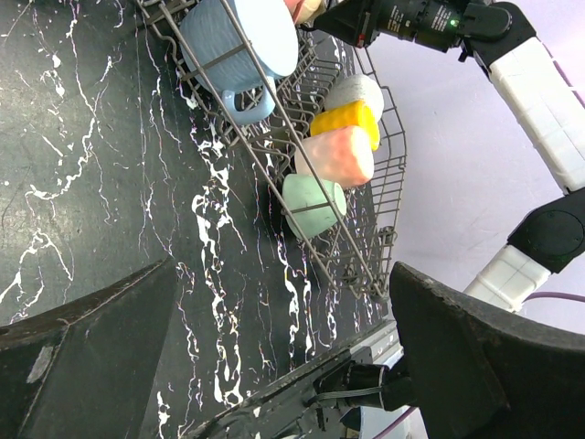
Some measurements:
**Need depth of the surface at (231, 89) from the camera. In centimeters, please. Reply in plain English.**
In camera coordinates, the surface at (231, 89) has a depth of 37 centimeters.

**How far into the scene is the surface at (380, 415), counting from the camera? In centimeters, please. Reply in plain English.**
Seen from the camera, the surface at (380, 415) lies at a depth of 66 centimeters.

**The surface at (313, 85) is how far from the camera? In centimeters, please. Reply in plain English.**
The surface at (313, 85) sits 63 centimeters from the camera.

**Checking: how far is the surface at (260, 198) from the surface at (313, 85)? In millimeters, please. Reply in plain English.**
distance from the surface at (260, 198) to the surface at (313, 85) is roughly 285 millimeters

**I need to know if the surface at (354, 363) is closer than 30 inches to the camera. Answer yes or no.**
yes

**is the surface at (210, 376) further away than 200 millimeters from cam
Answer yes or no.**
yes

